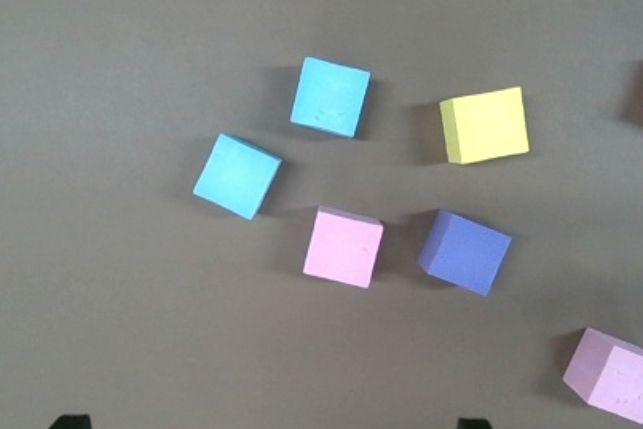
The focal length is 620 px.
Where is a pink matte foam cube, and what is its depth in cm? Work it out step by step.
Location: (611, 372)
Opposite edges: (599, 407), (630, 344)
Apparent span = √((630 - 599)² + (407 - 344)²) = 70 px
Physical span ≈ 6.8 cm
Depth = focal length · physical span / apparent span = 620 · 6.8 / 70 = 60.2 cm
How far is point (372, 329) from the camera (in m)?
0.64
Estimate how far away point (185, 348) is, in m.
0.65
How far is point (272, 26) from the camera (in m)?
0.61
